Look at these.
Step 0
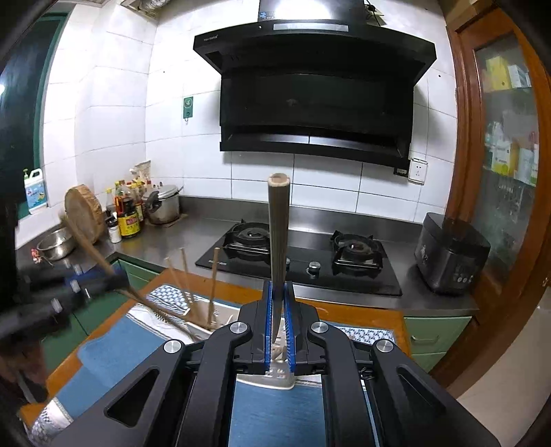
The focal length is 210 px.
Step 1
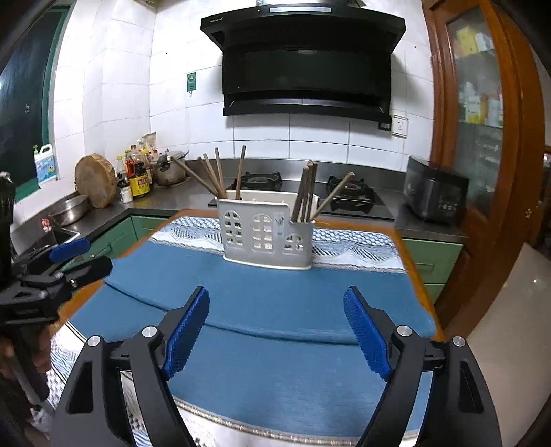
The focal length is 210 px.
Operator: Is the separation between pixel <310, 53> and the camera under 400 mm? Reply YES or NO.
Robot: NO
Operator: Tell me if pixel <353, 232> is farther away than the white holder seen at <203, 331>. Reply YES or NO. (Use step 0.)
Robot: YES
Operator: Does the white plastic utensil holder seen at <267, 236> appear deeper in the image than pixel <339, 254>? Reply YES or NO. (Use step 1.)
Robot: NO
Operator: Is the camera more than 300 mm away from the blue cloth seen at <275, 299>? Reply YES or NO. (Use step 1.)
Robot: YES
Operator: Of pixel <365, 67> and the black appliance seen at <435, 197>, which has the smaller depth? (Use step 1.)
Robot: The black appliance seen at <435, 197>
